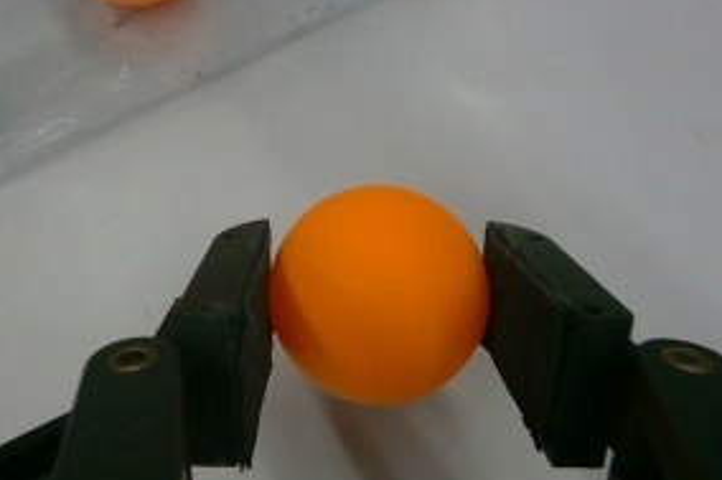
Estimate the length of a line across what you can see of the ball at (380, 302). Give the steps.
Actual span ≈ 3.2 cm
Edge pixels: (380, 186), (380, 405)
Apparent span = 405 - 186 = 219 px
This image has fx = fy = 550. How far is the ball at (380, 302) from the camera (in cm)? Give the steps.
Distance from the camera = focal length × actual span / apparent span = 550 × 3.2 / 219 = 8.0 cm
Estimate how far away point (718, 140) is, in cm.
15.5
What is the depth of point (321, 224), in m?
0.082
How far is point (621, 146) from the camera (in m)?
0.155
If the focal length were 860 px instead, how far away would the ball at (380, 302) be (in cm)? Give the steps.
Distance from the camera = focal length × actual span / apparent span = 860 × 3.2 / 219 = 12.6 cm
